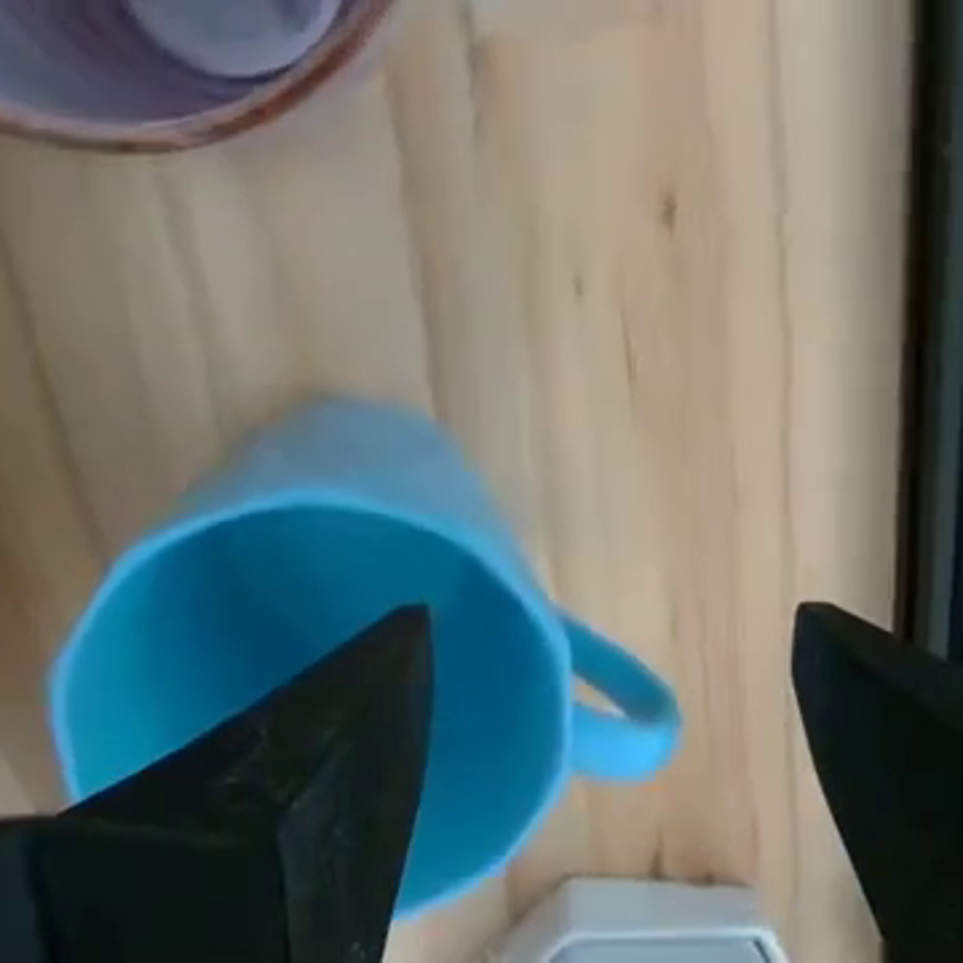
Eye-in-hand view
**Question:** 6 centimeters forward along the gripper axis — would that still leave it short of the blue mug @ (x=260, y=611)?
a) Yes b) No
**Answer:** a

**Question:** Which way must you shift to be aligned with the blue mug @ (x=260, y=611): left or right?
a) left b) right
**Answer:** a

